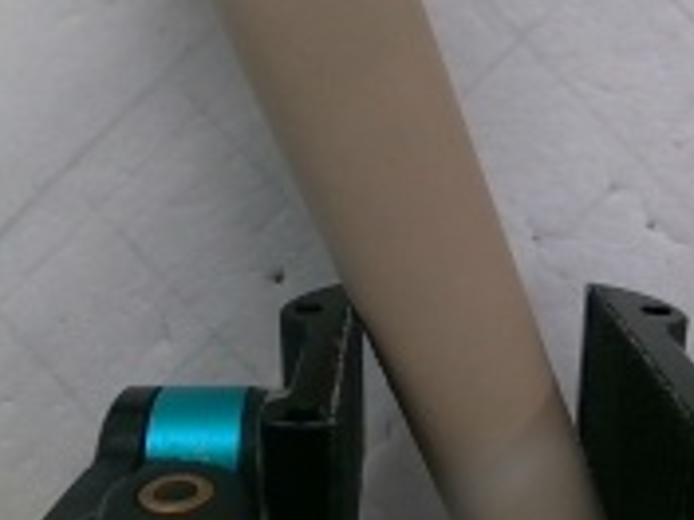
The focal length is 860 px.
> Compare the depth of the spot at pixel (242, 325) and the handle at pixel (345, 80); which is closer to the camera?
The handle at pixel (345, 80)
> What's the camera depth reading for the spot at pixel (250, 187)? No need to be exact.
~12 cm
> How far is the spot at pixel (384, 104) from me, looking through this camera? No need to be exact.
~8 cm
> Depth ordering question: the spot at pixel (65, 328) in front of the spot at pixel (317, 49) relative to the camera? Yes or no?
No
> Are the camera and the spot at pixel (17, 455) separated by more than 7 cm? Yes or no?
Yes
